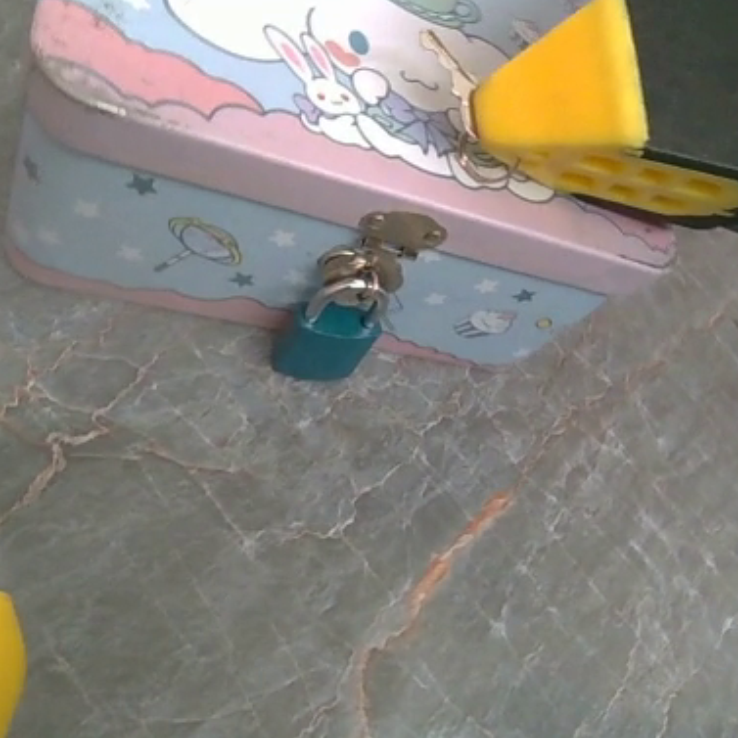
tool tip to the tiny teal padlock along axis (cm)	12.1
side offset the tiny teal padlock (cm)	left: 1.6
